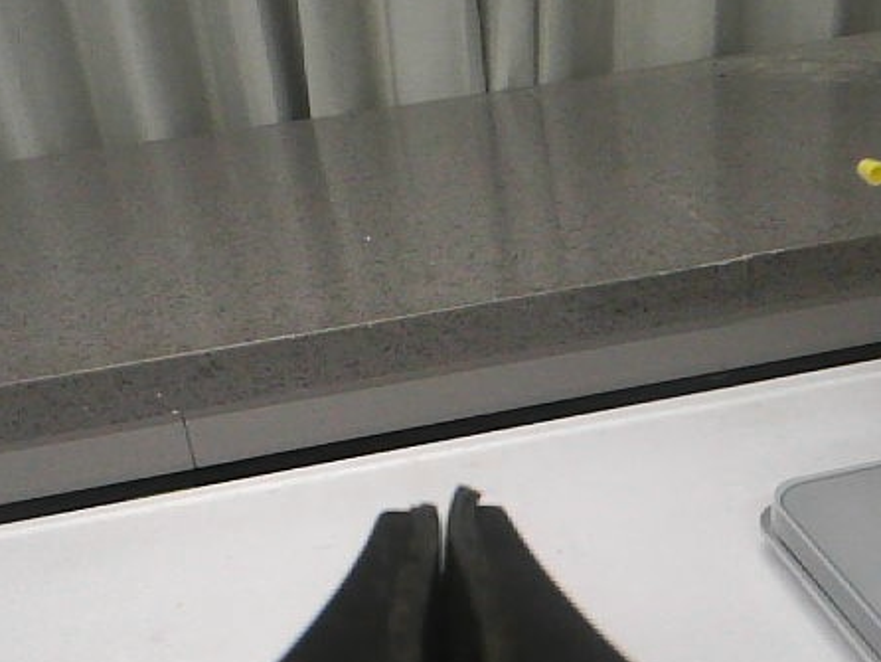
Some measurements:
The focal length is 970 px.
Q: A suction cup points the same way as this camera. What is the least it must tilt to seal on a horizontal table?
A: Approximately 64°.
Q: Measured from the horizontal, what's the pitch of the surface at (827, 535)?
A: Approximately 4°.
